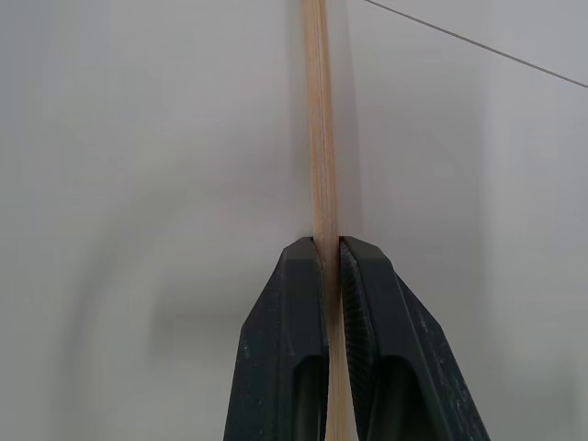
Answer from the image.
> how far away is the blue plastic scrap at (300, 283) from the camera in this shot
I can't find the blue plastic scrap in this picture.
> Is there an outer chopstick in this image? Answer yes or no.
yes
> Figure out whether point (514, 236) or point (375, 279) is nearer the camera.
point (375, 279)
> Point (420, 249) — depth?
0.106m
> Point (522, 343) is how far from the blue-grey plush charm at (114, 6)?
I don't see a blue-grey plush charm.
